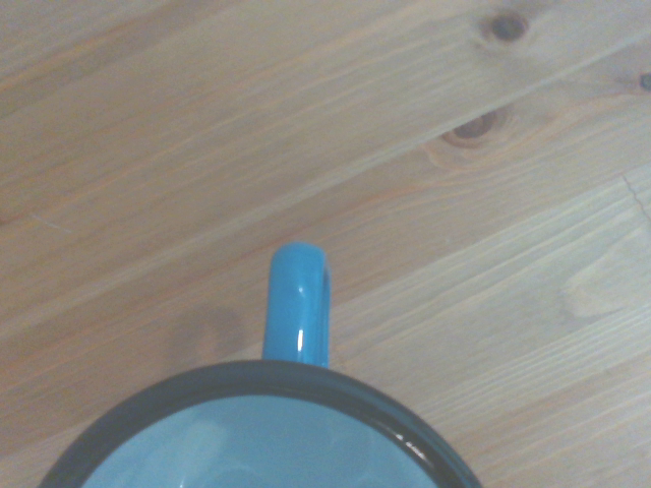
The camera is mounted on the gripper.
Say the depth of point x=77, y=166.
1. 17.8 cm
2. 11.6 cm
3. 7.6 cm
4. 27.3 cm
4.
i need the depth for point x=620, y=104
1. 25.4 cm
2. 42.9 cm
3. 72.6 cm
1.
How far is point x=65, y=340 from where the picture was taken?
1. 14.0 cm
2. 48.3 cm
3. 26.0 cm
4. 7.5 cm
3.
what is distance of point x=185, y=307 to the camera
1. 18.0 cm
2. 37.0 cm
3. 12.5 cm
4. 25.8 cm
4.
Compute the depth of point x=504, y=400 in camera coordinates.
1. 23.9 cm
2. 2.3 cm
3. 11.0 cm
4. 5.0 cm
1.
